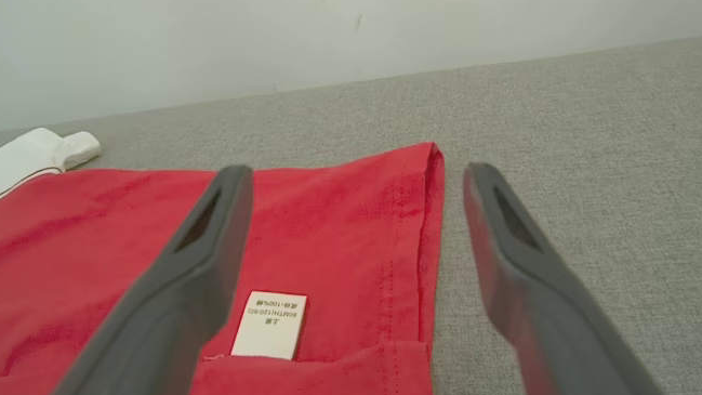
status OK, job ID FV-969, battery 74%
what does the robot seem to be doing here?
It looks like it's about to grasp or handle the red cloth.

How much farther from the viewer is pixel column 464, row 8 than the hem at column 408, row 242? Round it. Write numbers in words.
twenty-eight centimetres

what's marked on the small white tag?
dark printed text, upside down

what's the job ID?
FV-969

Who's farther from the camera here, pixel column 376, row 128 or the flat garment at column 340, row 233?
pixel column 376, row 128

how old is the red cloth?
Can't tell the cloth's age from a photo.

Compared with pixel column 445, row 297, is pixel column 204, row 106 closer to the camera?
no

